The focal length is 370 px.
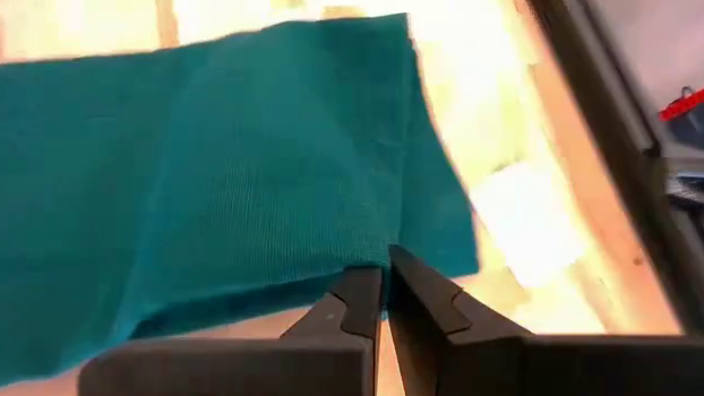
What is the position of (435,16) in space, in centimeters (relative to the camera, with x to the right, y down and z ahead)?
(4.3, -9.4, 19.0)

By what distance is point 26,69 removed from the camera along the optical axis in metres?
0.14

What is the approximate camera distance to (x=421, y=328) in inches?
2.73

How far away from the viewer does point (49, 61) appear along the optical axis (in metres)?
0.14

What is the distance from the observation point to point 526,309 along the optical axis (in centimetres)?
15.2

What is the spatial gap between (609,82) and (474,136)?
7.5cm

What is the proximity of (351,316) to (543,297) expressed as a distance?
0.408 feet

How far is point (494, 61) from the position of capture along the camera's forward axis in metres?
0.19

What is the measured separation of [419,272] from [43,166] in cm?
13.7

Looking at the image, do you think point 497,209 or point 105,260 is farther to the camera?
point 497,209

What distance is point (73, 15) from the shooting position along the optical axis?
156 millimetres

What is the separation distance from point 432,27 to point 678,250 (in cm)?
15.5

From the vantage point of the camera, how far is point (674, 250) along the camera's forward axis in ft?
0.54

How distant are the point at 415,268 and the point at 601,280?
0.404ft

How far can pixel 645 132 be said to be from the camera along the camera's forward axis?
0.557 feet

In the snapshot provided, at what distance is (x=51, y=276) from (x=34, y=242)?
0.01 metres

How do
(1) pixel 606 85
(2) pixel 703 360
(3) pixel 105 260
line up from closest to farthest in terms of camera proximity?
(2) pixel 703 360 < (3) pixel 105 260 < (1) pixel 606 85

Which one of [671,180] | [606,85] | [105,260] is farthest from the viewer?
[606,85]

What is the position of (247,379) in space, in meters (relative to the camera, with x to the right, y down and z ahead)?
(-0.010, 0.018, 0.035)

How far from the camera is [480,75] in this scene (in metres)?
0.18

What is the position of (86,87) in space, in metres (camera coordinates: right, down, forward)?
(-0.104, -0.043, 0.142)

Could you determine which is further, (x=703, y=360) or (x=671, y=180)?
(x=671, y=180)
